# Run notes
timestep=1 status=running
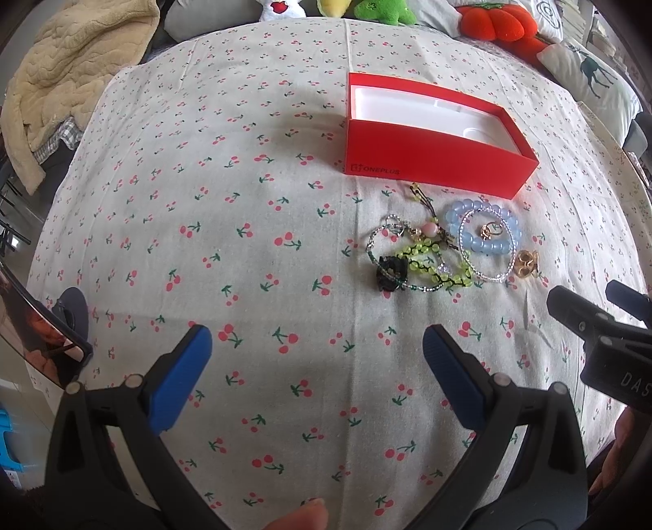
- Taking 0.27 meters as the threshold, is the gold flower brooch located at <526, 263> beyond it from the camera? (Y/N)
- N.
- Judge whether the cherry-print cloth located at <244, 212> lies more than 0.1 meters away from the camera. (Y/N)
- Y.
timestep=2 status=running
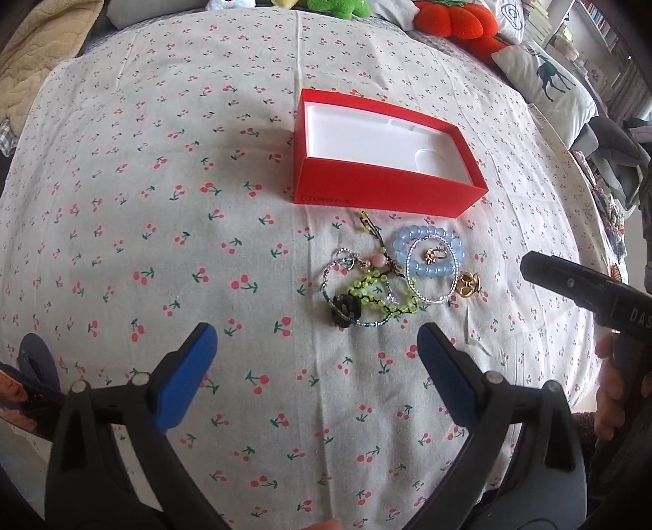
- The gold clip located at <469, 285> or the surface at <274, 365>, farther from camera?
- The gold clip located at <469, 285>.
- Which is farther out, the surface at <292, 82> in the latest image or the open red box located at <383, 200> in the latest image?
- The surface at <292, 82> in the latest image.
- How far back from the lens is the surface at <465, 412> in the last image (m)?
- 0.058 meters.
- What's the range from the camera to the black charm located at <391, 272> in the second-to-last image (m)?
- 0.159 meters.
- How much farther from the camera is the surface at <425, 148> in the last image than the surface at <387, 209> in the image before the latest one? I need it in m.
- 0.038 meters.
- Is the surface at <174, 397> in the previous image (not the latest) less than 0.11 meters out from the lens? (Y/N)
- Y.
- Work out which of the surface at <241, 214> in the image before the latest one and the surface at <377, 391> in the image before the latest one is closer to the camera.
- The surface at <377, 391> in the image before the latest one.
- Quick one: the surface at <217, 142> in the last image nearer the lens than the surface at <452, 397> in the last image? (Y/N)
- N.
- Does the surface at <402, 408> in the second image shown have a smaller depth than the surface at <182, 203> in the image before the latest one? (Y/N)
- Y.
